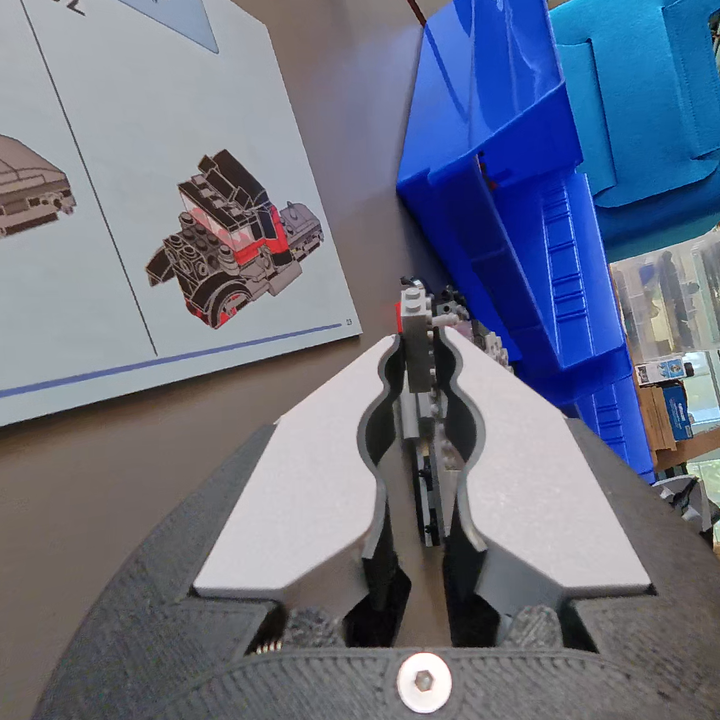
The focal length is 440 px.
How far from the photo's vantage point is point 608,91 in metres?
0.53

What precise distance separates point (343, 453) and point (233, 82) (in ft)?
0.46

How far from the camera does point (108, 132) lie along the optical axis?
12.0 centimetres

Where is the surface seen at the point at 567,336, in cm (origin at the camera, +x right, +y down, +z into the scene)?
(18.3, -2.0, 36.2)

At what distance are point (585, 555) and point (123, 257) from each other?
115mm

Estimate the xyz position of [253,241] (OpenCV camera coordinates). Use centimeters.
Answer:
(-3.2, -3.8, 15.2)

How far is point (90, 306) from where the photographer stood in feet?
0.34

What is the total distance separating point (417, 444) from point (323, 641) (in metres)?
0.15

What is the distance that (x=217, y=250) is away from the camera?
5.44 inches

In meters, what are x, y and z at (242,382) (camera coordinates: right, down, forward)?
(-0.032, 0.007, 0.135)

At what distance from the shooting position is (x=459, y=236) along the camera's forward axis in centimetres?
26.5

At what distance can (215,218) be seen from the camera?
0.14 m

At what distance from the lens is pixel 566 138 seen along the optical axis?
0.47 m

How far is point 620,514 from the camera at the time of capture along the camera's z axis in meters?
0.07

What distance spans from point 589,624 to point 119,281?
11.5 centimetres

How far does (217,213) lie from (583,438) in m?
0.12

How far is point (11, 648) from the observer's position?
0.261 ft
